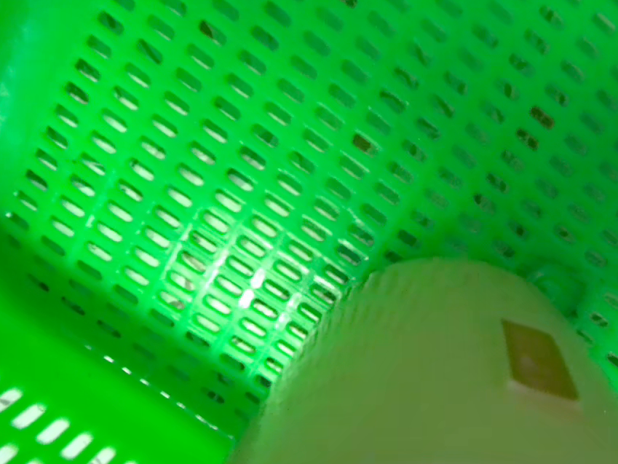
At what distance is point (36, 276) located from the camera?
170mm

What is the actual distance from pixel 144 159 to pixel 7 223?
0.046m

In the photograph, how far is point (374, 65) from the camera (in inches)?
5.23

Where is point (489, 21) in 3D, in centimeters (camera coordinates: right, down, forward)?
(4.7, -5.2, 12.2)

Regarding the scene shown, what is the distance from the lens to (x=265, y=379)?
0.526ft

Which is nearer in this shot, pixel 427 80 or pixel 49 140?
pixel 427 80

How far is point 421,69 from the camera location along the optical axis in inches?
5.09

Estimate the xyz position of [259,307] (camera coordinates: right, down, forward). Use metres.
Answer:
(-0.013, 0.021, 0.155)

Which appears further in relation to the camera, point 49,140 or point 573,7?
point 49,140

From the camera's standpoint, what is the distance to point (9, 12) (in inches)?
5.98

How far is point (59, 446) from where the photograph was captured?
0.156 metres

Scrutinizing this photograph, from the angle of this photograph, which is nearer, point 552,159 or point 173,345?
point 552,159

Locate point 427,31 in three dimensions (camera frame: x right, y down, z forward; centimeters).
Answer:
(3.2, -5.0, 12.7)

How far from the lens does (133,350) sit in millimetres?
168

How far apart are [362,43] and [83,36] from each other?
0.075 meters

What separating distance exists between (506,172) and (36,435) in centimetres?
14.5

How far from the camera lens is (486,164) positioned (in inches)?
5.08

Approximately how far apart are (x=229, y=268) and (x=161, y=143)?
0.122ft

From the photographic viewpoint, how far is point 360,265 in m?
0.144

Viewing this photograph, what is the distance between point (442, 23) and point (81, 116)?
0.334 feet

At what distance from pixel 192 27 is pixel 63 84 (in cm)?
3.9
